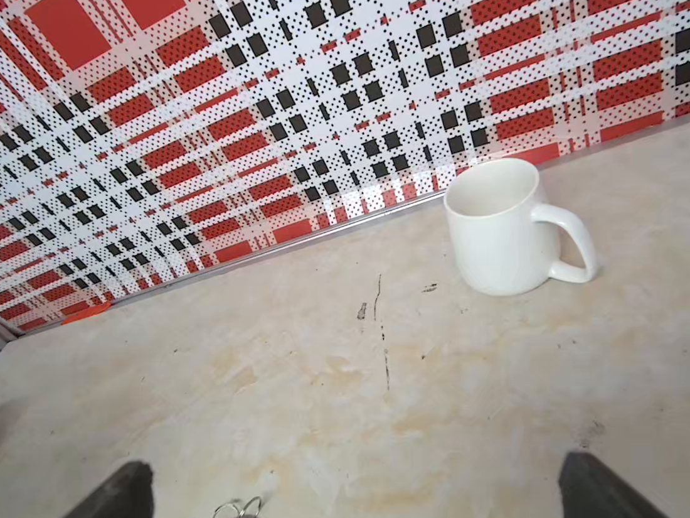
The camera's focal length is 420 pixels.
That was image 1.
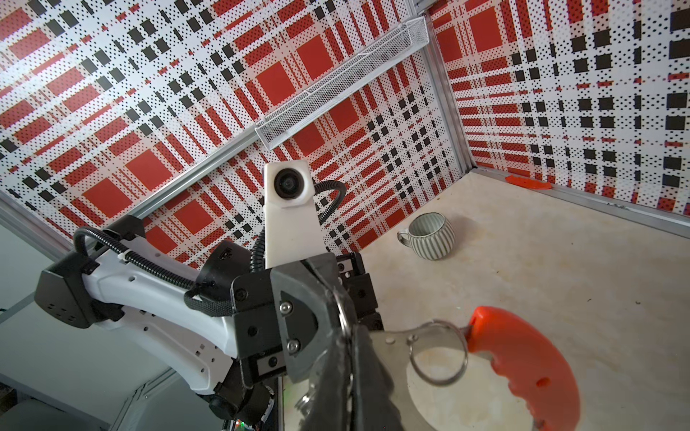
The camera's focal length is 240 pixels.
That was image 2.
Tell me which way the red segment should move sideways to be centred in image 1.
right
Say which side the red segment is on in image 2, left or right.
left
